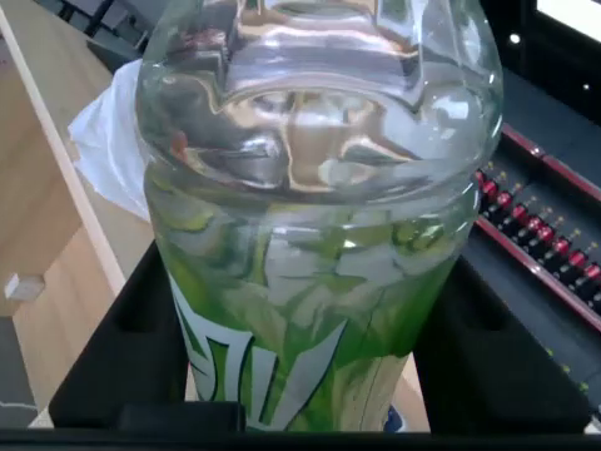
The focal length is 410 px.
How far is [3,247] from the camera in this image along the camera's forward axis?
1141 millimetres

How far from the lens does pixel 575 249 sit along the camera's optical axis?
1837mm

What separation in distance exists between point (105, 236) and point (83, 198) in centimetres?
6.0

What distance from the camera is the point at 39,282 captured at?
50.62 inches

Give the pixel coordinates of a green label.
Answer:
(306, 251)

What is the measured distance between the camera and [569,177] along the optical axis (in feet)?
5.88

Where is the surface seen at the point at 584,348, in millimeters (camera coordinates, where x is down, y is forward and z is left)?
(535, 1881, -1222)

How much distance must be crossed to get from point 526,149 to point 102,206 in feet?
6.30

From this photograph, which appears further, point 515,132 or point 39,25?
point 515,132

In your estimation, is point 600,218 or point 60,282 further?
point 600,218

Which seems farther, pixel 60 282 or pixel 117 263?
pixel 60 282

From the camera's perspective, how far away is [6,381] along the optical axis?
1.19 metres

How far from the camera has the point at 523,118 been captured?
1.98 metres

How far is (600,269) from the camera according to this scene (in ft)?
5.92

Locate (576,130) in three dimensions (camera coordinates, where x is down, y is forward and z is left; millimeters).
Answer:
(-420, 1922, -1218)

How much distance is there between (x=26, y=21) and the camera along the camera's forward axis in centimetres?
71.0

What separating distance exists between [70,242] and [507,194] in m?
1.83

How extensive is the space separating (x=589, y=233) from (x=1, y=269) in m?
2.23
